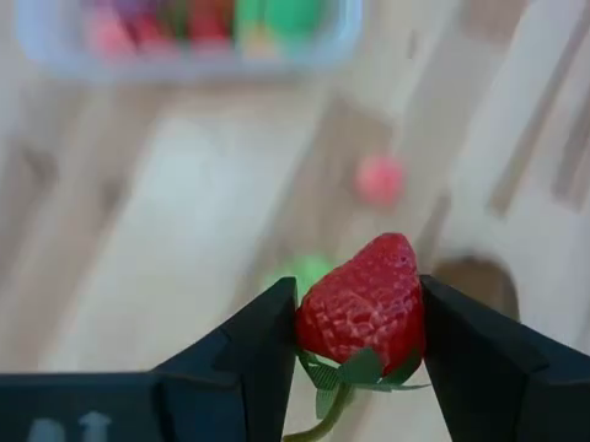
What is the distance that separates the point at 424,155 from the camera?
0.823ft

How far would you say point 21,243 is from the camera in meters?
0.257

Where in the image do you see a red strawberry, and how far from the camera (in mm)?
(364,312), 85 mm

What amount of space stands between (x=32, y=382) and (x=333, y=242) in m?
0.220

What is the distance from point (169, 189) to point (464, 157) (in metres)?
0.189

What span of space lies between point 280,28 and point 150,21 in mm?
78

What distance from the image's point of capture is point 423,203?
250 mm

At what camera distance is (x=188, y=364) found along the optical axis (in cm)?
6.2

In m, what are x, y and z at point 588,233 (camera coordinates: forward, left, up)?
(0.246, -0.190, -0.008)

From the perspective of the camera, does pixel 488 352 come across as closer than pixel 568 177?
Yes

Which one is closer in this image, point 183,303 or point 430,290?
point 430,290

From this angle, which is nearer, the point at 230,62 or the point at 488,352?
the point at 488,352

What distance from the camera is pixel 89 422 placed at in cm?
3.7

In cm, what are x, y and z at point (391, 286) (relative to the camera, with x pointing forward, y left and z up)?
(9.2, -2.3, -1.5)

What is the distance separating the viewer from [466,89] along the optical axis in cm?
25.1

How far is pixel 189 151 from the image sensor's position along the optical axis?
0.840 ft

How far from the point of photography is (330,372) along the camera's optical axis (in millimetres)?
88

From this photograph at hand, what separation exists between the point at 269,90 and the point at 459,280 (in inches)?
6.40

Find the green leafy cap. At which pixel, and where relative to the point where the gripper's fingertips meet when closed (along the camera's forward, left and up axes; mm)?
(349, 371), offset (-25, 5, -12)
